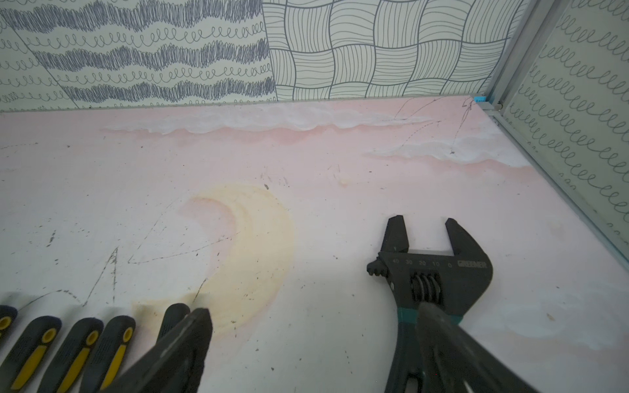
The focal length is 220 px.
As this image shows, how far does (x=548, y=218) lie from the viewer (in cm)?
21.0

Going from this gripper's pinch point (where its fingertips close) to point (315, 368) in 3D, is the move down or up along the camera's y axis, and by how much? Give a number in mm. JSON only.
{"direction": "down", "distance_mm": 60}

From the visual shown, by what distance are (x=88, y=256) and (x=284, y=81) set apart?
35.3 centimetres

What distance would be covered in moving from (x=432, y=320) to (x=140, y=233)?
263 mm

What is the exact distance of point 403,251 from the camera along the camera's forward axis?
18.6 centimetres

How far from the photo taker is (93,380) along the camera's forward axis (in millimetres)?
139

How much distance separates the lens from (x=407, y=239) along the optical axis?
190 mm

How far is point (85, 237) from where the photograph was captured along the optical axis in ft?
0.744

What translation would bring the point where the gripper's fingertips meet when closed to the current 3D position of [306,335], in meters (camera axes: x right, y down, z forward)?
(-0.004, 0.046, 0.066)

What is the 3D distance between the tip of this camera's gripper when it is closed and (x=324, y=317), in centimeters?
8.2

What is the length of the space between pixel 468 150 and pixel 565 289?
0.539ft

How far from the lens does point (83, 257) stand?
21.2 centimetres

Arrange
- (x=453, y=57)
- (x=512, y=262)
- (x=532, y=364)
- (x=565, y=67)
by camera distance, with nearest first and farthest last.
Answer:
(x=532, y=364), (x=512, y=262), (x=565, y=67), (x=453, y=57)

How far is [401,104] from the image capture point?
14.24 inches

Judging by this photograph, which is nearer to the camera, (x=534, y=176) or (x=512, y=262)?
(x=512, y=262)

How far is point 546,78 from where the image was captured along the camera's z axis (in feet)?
1.055

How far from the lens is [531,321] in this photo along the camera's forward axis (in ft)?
0.518

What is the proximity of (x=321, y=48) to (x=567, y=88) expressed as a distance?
34.6 cm

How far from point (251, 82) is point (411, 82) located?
29.0 centimetres

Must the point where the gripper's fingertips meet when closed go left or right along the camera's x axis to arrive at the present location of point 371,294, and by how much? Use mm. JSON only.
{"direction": "right", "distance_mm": 47}

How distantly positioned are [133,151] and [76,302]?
7.99 inches

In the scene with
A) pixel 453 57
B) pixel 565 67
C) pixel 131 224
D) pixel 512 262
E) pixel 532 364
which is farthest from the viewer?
pixel 453 57

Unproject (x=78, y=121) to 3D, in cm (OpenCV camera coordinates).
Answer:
(-40.5, -11.5, 38.2)

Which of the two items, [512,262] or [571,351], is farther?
[512,262]

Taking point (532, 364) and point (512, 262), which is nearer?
point (532, 364)

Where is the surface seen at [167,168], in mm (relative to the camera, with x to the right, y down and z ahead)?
(-190, -30, 291)

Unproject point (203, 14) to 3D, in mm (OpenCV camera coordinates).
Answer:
(-165, -255, 337)
